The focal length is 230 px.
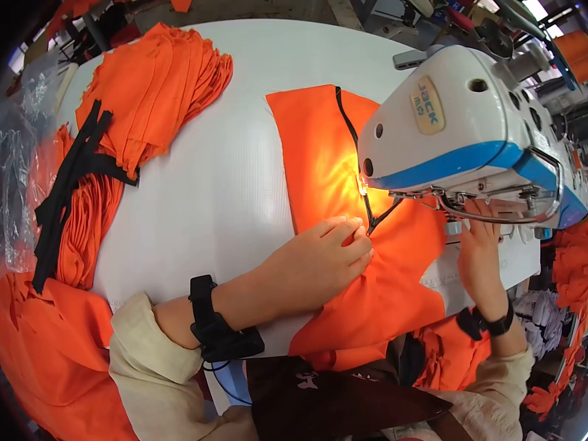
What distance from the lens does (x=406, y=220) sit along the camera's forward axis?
0.280 m

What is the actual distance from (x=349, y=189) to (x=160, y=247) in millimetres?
242

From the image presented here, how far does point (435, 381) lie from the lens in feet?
1.485

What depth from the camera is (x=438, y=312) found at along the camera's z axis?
0.905 ft

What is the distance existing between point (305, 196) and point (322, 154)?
2.24 inches

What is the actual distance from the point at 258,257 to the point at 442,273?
11.09 inches

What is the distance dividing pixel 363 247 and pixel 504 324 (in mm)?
249

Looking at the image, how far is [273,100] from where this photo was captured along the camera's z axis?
27.3 cm

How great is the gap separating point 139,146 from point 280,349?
0.974 feet

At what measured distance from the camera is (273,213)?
0.870 feet

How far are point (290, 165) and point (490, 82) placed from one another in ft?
0.724

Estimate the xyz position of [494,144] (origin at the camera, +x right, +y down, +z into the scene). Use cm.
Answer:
(9.7, -3.9, 7.4)

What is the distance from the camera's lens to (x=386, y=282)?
255 mm

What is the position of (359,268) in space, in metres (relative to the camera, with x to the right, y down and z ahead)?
(0.071, 0.052, 0.236)

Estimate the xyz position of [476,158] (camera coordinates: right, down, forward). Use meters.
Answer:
(0.095, -0.034, 0.087)

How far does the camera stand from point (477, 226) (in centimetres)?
21.5

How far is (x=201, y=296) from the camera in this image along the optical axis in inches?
7.59

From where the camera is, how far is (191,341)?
17.6 cm
